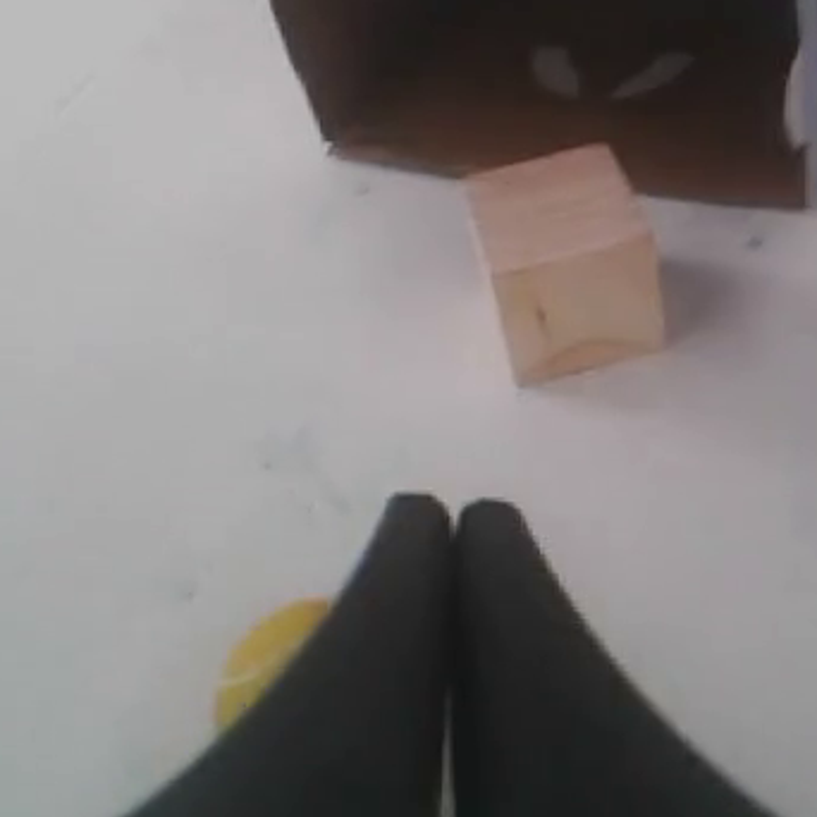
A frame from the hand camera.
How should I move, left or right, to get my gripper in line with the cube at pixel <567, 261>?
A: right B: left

A

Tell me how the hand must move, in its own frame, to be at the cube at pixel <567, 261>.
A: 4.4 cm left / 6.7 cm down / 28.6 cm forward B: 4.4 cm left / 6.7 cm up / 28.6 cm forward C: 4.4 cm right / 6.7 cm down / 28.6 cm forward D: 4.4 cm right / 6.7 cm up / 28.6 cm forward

C

